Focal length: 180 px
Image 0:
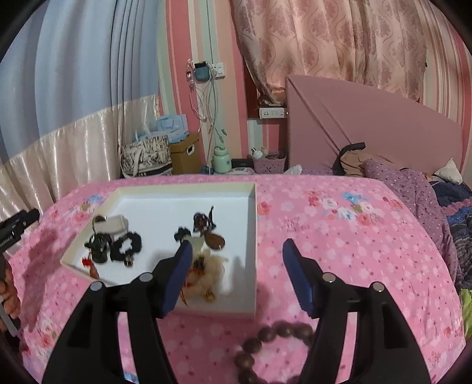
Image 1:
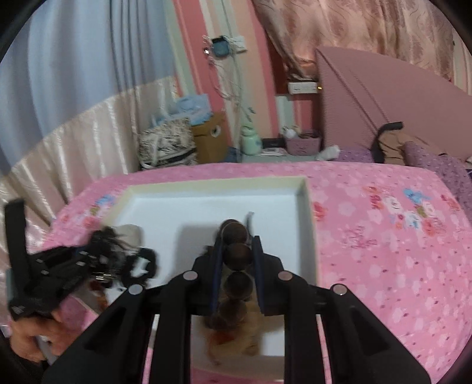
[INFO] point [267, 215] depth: 0.242 meters
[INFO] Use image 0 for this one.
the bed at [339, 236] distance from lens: 0.238 meters
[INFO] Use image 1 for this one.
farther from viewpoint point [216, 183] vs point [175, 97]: point [175, 97]
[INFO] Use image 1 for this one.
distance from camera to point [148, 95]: 0.713 meters
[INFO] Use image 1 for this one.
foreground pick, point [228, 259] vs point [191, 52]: point [228, 259]
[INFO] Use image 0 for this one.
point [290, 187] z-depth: 0.358 meters
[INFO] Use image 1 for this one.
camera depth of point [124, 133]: 0.529 meters
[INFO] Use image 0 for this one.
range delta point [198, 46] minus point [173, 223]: 0.461 meters
